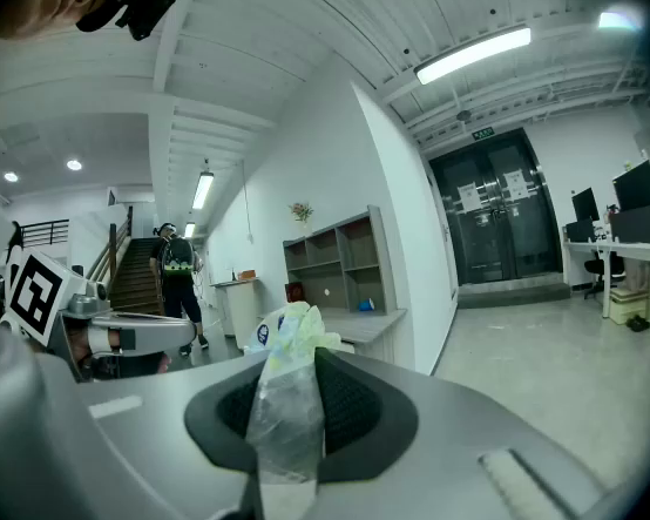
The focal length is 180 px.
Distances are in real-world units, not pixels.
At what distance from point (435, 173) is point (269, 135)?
9.683 feet

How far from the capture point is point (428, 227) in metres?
1.560

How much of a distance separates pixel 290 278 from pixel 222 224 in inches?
99.74

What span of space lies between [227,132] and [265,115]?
0.598 meters

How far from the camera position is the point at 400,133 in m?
1.713

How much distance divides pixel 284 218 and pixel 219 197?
8.059ft

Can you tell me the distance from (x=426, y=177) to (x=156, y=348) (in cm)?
272.3

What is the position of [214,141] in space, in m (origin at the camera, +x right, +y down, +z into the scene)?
(-1.432, -1.597, 1.848)

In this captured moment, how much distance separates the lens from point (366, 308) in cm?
107.4

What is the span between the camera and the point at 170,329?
0.418 feet

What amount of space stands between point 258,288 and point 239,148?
201.5cm

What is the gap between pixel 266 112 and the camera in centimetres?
160.5

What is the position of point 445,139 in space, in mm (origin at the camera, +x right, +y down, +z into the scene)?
(2065, -2039, 2410)

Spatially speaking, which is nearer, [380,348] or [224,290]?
[380,348]

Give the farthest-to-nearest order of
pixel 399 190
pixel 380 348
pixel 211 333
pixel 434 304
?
pixel 211 333 > pixel 434 304 > pixel 399 190 > pixel 380 348

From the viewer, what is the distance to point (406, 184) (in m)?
1.288

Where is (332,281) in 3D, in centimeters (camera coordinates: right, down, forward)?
(6.0, 16.2, 135.5)

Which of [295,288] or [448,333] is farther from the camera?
[448,333]

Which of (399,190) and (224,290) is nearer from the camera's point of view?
(399,190)

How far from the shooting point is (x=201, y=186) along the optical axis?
2.179m

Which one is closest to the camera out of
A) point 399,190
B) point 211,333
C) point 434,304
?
point 399,190

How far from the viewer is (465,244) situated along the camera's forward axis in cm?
273.1

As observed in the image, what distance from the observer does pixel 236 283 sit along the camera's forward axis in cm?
170.2
